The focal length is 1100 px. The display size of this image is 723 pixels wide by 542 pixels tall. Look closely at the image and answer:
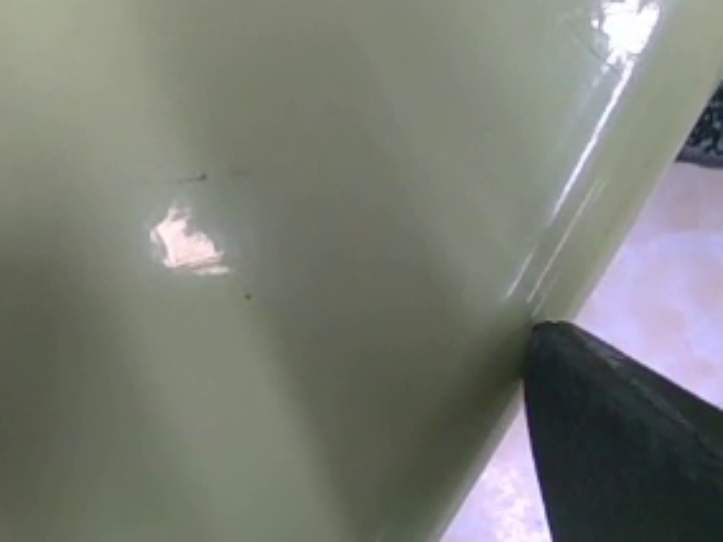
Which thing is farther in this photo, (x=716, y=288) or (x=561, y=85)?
(x=716, y=288)

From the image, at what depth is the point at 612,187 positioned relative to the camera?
0.15 meters

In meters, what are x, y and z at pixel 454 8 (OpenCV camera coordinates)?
(0.012, -0.035, 0.146)

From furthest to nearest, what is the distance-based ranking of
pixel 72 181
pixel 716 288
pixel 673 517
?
pixel 716 288 → pixel 72 181 → pixel 673 517

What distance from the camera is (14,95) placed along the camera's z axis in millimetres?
142

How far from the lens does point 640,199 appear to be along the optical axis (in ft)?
0.50

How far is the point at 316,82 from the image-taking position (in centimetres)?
14.6

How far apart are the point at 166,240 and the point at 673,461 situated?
0.07 metres

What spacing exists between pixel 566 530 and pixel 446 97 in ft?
0.18

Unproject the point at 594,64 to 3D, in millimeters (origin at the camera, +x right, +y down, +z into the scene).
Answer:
(30, -27, 149)

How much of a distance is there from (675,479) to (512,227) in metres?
0.05

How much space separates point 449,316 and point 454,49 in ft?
0.12

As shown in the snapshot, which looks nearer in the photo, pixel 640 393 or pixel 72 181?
pixel 640 393

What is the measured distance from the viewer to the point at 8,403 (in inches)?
5.75

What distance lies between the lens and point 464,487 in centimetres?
15.6

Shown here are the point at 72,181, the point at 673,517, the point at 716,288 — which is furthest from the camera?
the point at 716,288

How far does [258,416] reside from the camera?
0.489 ft

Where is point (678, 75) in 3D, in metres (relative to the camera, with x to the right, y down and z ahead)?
(0.041, -0.026, 0.150)

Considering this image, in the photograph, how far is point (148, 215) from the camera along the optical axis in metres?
0.14

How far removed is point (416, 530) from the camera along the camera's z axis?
153mm

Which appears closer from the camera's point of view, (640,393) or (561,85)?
(640,393)

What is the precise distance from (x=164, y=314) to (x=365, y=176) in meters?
0.03
